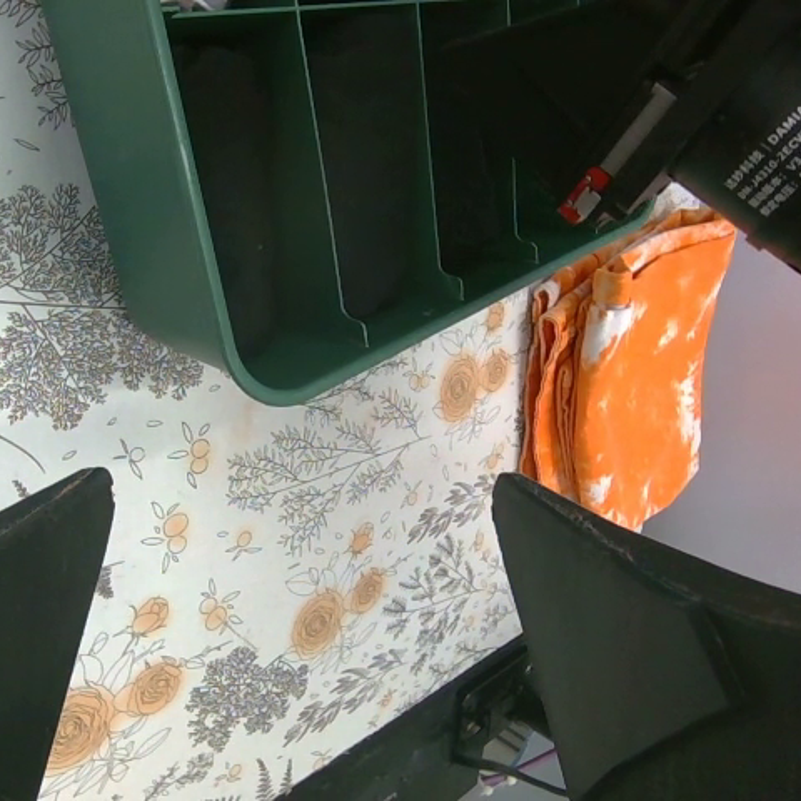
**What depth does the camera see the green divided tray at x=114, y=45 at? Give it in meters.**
0.181

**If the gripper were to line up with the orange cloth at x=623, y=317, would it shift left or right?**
right

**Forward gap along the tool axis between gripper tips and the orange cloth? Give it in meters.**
0.239

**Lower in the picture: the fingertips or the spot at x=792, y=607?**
The spot at x=792, y=607.

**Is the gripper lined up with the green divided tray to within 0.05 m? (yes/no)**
No.

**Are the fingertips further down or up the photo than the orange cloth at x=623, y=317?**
Down.

